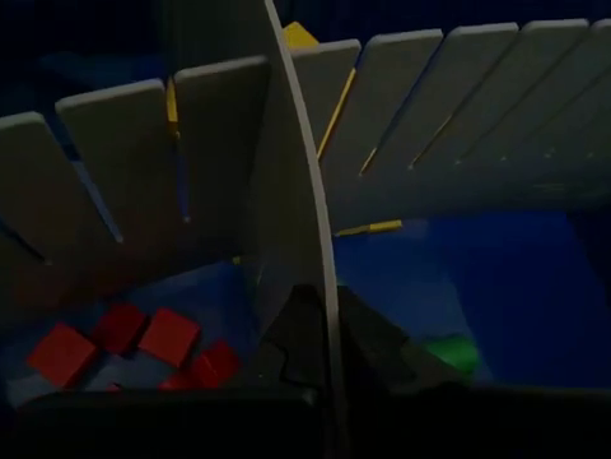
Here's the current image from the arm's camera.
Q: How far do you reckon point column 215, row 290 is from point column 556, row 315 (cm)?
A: 28.9 cm
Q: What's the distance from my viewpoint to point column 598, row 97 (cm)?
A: 20.2 cm
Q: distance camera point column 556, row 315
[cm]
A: 36.3 cm
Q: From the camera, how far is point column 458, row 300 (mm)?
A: 344 mm
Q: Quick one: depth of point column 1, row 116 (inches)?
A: 11.4 in
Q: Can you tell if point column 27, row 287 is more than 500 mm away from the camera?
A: no
